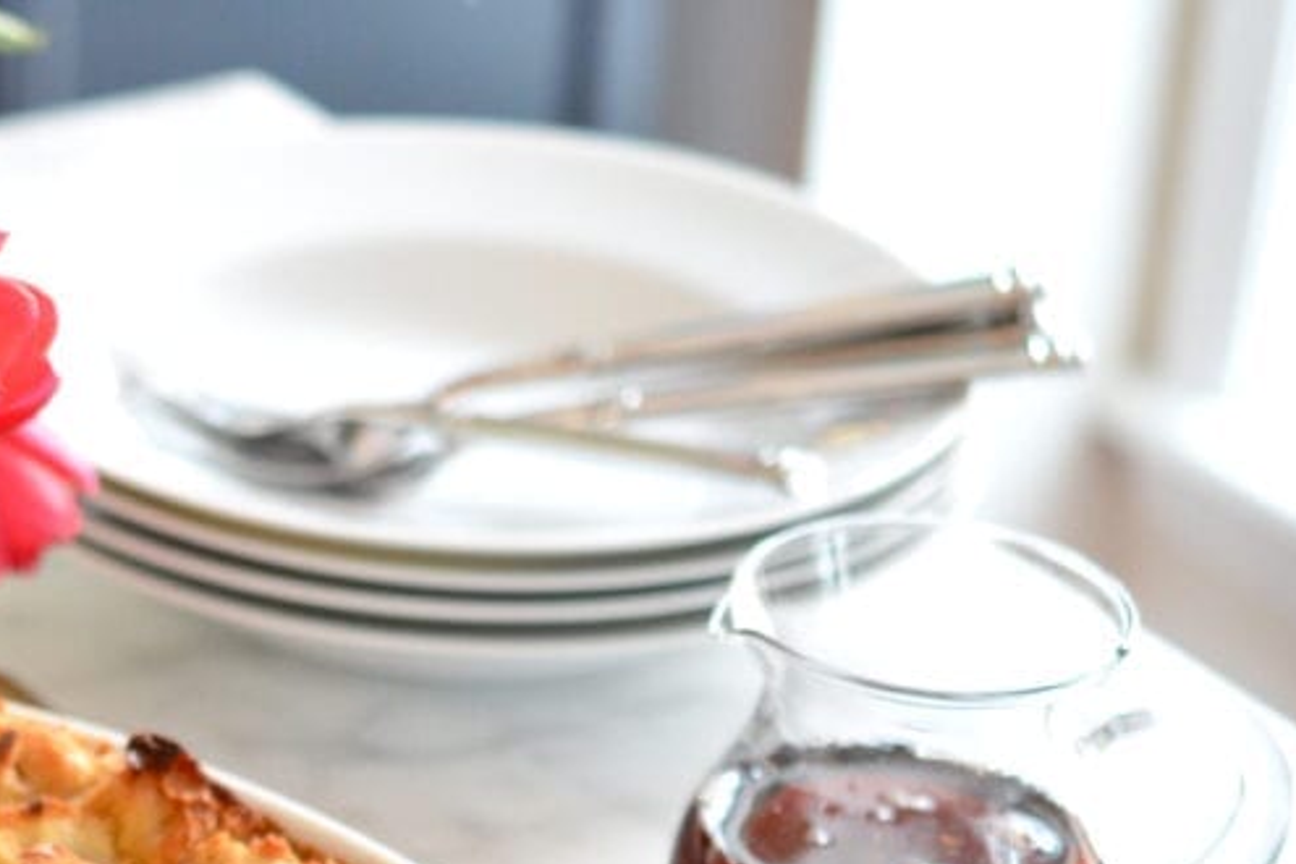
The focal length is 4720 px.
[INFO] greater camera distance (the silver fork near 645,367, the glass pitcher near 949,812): the silver fork
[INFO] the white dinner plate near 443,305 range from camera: 43.6 inches
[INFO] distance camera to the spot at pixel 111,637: 39.3 inches
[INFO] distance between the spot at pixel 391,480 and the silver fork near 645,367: 2.5 inches
